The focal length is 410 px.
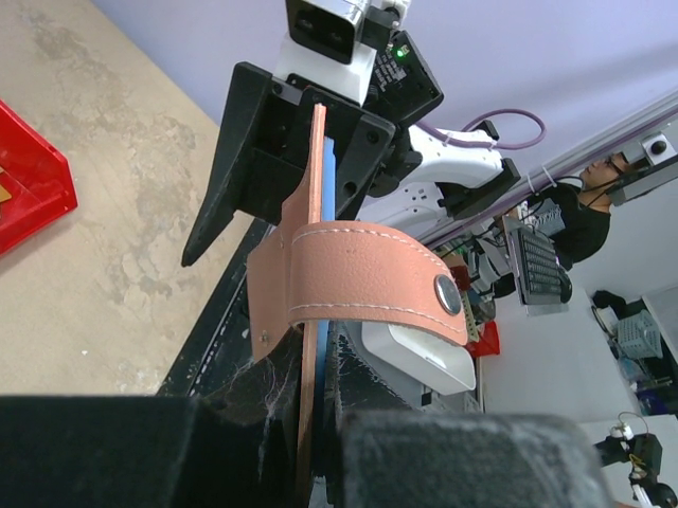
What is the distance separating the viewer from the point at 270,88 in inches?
9.61

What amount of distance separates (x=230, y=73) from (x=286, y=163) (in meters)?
0.655

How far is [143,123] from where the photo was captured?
69.1 centimetres

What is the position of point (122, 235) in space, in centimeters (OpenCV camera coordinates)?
(-30.8, -3.1, 56.8)

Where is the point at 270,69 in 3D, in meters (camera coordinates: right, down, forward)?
(-0.143, -0.365, 0.794)

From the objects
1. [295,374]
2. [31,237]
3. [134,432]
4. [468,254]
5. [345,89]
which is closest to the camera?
[134,432]

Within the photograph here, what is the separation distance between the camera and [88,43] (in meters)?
0.676

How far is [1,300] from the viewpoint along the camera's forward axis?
1.406 feet

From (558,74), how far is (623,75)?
0.107m

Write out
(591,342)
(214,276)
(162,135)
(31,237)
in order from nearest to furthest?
(31,237)
(214,276)
(162,135)
(591,342)

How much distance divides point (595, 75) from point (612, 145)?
0.436 feet

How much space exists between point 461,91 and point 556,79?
166 millimetres

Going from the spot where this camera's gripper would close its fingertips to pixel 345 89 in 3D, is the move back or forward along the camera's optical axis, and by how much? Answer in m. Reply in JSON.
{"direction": "forward", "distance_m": 0.106}

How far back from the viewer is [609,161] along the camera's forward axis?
2.602 feet

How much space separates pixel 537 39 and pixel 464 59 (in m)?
0.122

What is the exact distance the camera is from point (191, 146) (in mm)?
754

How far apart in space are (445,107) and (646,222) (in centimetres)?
248.2

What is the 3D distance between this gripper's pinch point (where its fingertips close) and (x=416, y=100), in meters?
0.228

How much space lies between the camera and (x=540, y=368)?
9.816ft

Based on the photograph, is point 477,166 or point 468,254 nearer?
point 477,166

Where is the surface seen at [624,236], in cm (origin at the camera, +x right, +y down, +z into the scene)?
(183.9, -13.9, 267.5)

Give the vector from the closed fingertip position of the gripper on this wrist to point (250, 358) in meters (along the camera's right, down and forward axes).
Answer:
(-0.137, 0.131, 0.488)

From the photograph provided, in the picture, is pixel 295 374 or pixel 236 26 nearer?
pixel 295 374

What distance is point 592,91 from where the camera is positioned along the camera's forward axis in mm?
735

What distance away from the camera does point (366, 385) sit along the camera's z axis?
0.084m

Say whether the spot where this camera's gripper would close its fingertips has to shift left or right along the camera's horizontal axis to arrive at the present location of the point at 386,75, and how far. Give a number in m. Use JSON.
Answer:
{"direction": "right", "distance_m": 0.039}

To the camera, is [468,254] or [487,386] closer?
[468,254]
